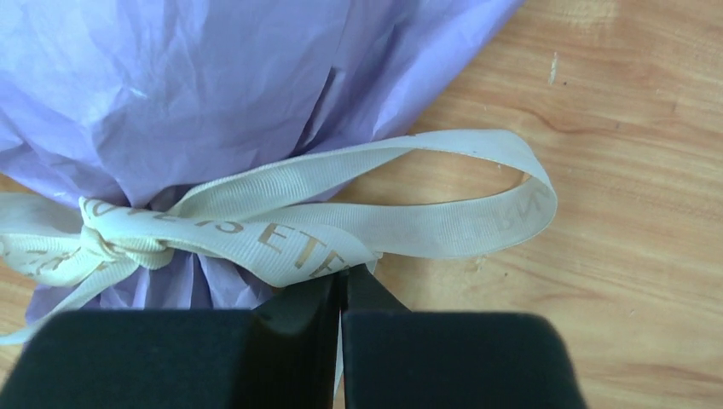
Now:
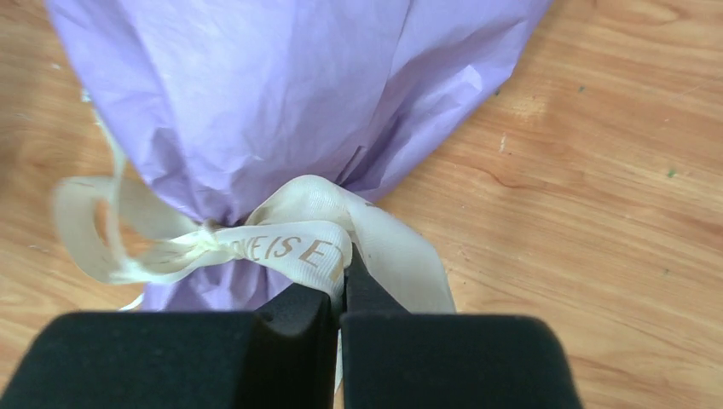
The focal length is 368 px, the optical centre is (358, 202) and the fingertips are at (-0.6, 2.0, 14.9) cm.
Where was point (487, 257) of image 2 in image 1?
[536, 236]
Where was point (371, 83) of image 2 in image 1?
out of view
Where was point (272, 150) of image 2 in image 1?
[164, 77]
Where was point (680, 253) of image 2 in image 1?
out of view
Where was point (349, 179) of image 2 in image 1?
[324, 131]
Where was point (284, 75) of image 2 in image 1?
out of view
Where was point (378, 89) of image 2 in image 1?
out of view
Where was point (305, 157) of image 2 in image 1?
[234, 91]
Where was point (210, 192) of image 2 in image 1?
[76, 166]
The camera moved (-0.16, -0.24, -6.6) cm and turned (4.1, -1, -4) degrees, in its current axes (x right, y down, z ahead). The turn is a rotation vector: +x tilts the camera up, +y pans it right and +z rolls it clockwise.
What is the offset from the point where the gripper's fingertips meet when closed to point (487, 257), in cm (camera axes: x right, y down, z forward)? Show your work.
Same point in image 1: (536, 236)
Lens distortion: small
With the camera's turn undone = (536, 236) rotated by (-4.1, 1, 4) degrees = (542, 276)
Parallax in x = 542 - 487 = 55 px
Pixels from centre = 542 - 358 = 184 px
Depth = (focal length × move right - pixels from centre × move ahead) / parallax = (368 × (-0.16) - 184 × (-6.6)) / 55 = (-58.88 - (-1214.4)) / 55 = 1155.52 / 55 = 21.0 cm
Right of the camera = (x - centre x) × depth / focal length = (487 - 358) × 21.0 / 368 = 7.4 cm
Down from the camera = (y - centre y) × depth / focal length = (257 - 202) × 21.0 / 368 = 3.1 cm
Offset = (right, down, depth) - fingertips = (7.4, 3.1, 21.0) - (-0.6, 2.0, 14.9) = (8.0, 1.1, 6.1) cm
Between the fingers? no
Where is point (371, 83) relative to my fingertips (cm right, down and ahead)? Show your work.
Same point in image 1: out of view, so can't triangulate
Depth ≈ 14.4 cm
Right of the camera = (x - centre x) × depth / focal length = (371 - 358) × 14.4 / 368 = 0.5 cm
Down from the camera = (y - centre y) × depth / focal length = (83 - 202) × 14.4 / 368 = -4.7 cm
Offset = (right, down, depth) - fingertips = (0.5, -4.7, 14.4) - (-0.6, 2.0, 14.9) = (1.1, -6.7, -0.5) cm
Between the fingers? no
